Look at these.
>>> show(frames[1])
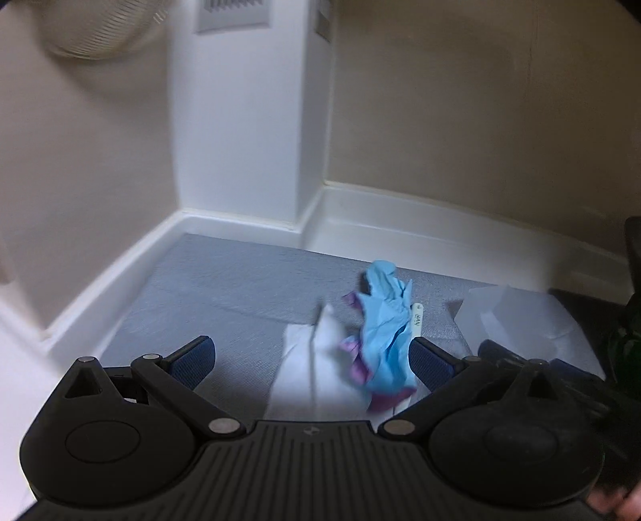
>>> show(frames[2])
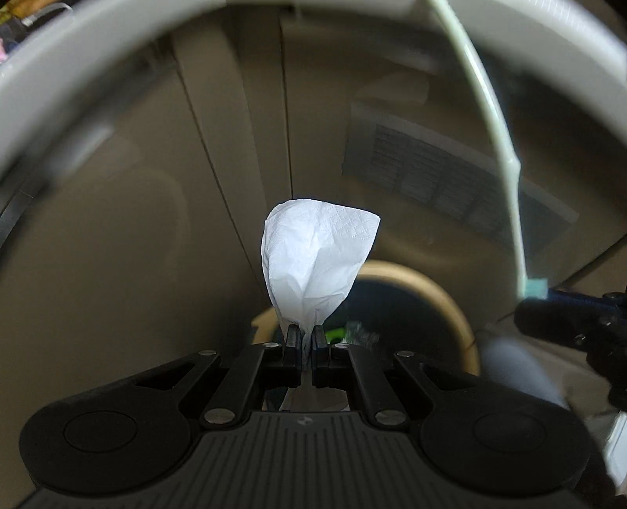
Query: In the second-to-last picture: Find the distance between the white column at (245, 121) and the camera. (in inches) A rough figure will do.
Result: 10 inches
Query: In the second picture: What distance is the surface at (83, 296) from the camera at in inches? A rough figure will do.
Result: 7 inches
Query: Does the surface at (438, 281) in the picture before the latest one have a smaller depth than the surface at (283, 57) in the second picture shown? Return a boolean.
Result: False
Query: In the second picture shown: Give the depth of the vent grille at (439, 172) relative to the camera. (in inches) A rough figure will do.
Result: 10 inches
